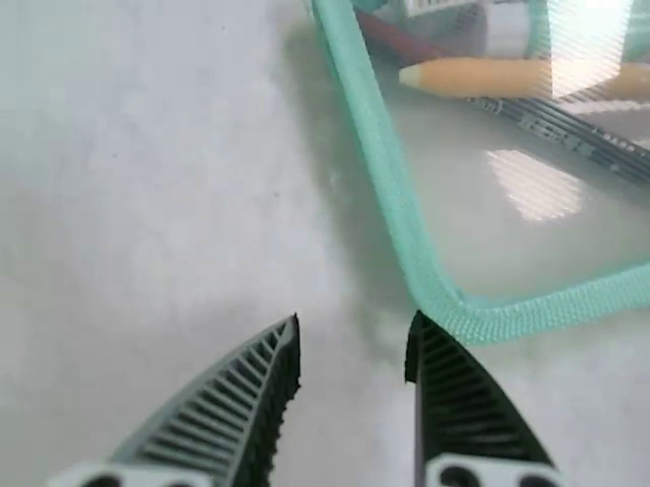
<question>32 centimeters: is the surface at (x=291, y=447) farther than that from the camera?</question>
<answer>no</answer>
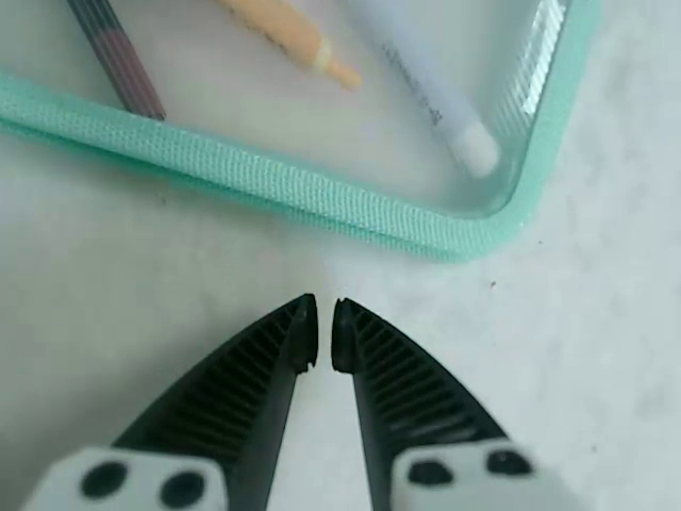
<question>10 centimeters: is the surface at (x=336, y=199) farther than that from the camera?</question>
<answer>yes</answer>
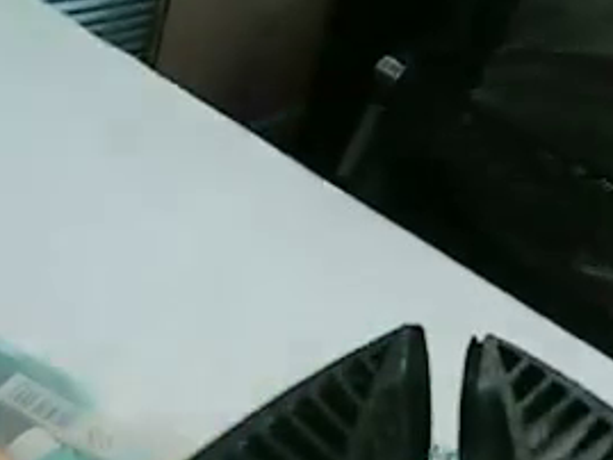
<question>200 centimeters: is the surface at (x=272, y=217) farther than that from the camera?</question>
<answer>no</answer>
